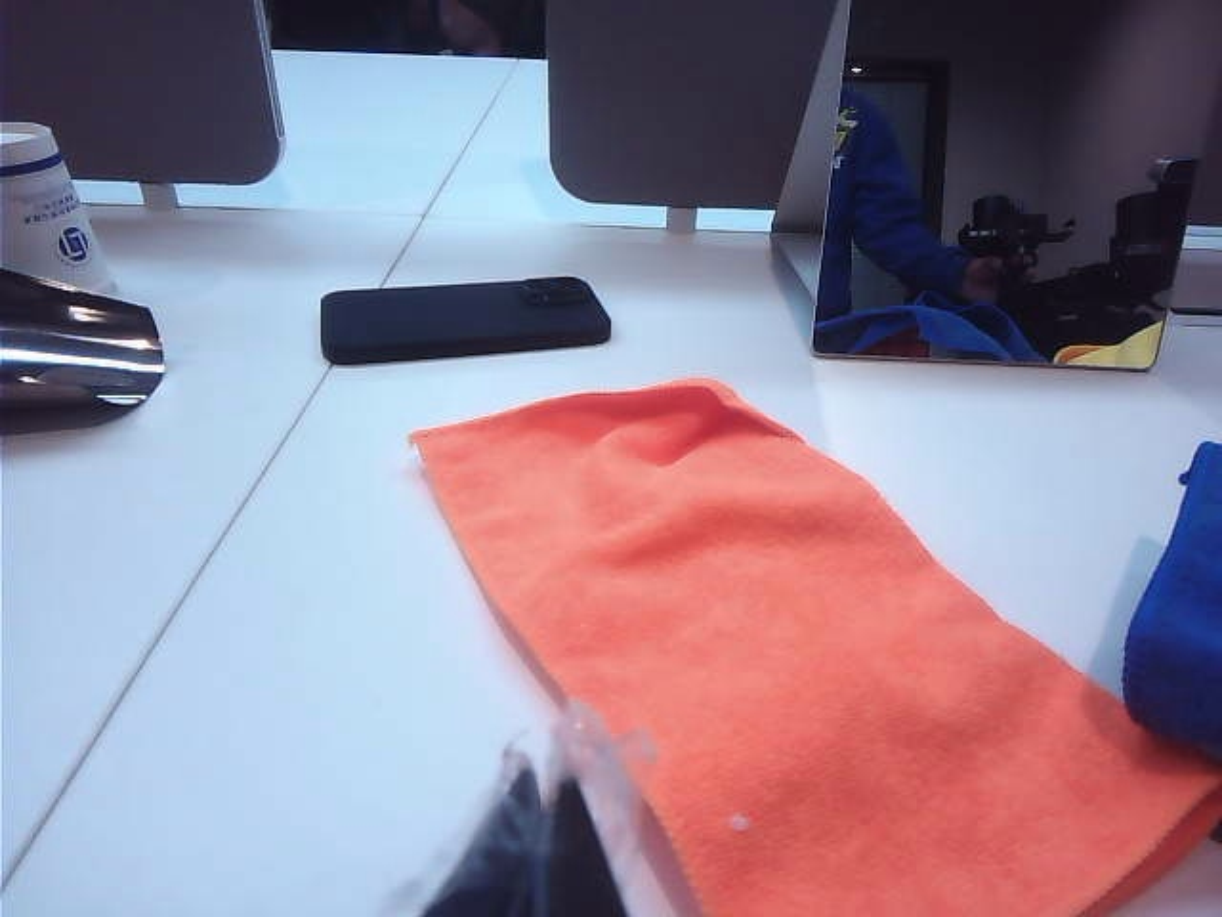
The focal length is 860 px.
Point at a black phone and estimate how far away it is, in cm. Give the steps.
Position in the image: (464, 319)
Edge pixels: (322, 329), (604, 310)
Size in the image = √((604 − 322)² + (329 − 310)²) = 283 px
Real size ≈ 16.1 cm
Depth = focal length × real size ÷ size in the image = 860 × 16.1 ÷ 283 = 48.9 cm
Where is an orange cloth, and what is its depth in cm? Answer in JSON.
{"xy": [875, 749], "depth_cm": 24.8}
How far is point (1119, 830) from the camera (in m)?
0.235
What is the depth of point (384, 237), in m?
0.634
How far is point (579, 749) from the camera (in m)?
0.257
